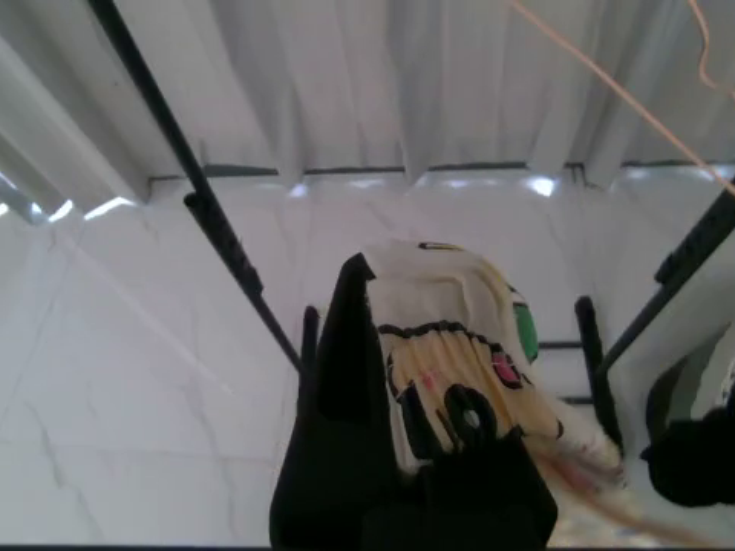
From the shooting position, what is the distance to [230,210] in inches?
63.12

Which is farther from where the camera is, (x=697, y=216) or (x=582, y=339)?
(x=697, y=216)

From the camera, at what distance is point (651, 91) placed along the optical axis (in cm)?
121.5

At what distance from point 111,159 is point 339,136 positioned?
0.71 meters

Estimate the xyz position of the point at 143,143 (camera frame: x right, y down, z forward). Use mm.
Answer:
(-718, -425, 1544)

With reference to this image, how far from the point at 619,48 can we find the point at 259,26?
84.8 cm

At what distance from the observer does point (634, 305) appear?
1.31m

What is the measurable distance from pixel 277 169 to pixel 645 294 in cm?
110.2

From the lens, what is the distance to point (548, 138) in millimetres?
1424

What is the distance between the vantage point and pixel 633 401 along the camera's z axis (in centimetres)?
118.8

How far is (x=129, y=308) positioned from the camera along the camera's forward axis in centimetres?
145.5

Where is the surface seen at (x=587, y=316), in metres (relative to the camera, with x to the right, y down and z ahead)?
(0.553, 0.103, 1.279)

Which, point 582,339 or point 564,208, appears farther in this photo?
point 564,208

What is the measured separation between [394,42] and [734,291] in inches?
41.96

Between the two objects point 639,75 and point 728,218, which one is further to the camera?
point 639,75

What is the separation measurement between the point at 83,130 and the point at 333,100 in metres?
0.72

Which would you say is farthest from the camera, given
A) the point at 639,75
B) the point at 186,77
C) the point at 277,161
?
the point at 277,161

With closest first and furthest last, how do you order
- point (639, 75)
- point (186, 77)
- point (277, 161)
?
1. point (639, 75)
2. point (186, 77)
3. point (277, 161)

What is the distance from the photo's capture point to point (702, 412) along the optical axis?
763 millimetres

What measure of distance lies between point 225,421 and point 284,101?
89.8 centimetres

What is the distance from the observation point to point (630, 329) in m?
0.99

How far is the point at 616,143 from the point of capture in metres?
1.35

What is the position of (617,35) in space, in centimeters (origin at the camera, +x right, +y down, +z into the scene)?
(56.2, -54.0, 114.1)
